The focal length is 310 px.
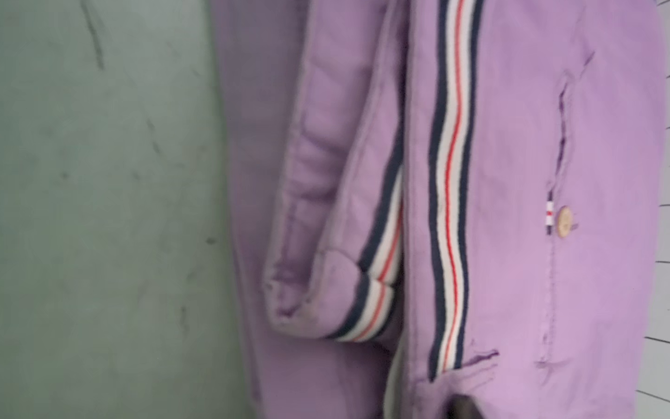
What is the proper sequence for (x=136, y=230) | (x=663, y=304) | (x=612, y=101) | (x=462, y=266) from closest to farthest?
(x=136, y=230)
(x=462, y=266)
(x=612, y=101)
(x=663, y=304)

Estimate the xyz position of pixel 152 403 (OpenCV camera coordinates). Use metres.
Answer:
(-0.035, 0.036, 0.064)

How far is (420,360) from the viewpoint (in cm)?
7.0

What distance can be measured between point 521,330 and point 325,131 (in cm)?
10.9

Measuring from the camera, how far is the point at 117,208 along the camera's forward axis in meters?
0.06

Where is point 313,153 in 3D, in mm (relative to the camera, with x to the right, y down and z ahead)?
(-4, -11, 70)

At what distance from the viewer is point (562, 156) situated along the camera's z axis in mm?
130

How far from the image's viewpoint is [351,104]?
71 mm

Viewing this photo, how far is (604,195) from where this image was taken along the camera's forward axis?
156 millimetres

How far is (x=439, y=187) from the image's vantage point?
7.9cm

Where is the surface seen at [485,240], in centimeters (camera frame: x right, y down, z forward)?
(5.0, 1.0, 9.7)

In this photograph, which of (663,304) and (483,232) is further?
(663,304)

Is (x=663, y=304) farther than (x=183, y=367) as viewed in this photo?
Yes

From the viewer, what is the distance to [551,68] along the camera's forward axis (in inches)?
4.74

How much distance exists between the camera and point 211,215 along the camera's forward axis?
0.07m

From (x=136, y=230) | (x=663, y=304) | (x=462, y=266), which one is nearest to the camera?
(x=136, y=230)

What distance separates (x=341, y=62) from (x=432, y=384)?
73mm

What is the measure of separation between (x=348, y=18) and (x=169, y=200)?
51 millimetres

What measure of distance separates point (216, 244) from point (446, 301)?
5.6 cm

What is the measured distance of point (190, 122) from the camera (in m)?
0.07

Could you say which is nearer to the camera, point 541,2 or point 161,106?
point 161,106

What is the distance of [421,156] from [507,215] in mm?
51

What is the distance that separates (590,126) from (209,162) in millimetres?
180
